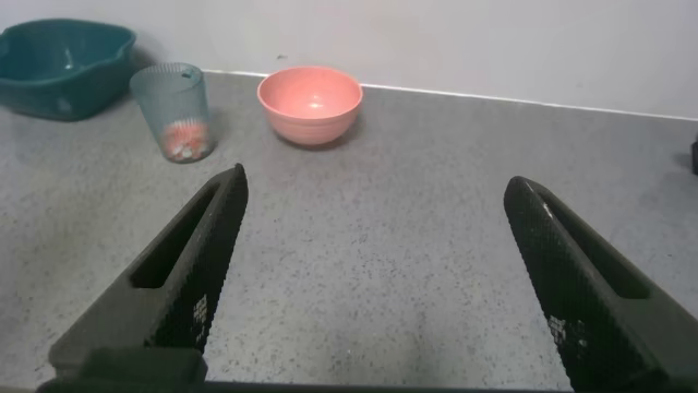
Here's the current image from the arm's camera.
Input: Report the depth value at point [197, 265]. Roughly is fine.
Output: 3 in.
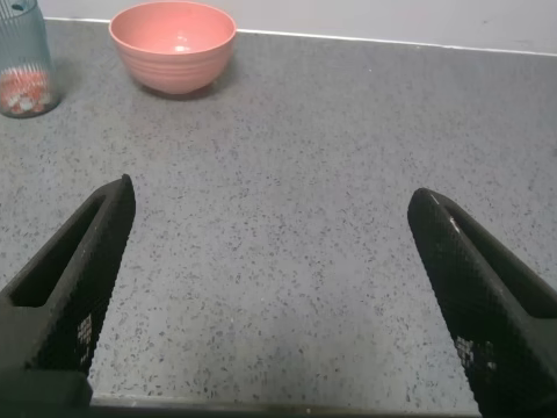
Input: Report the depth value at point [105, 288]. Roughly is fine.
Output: 4 in.
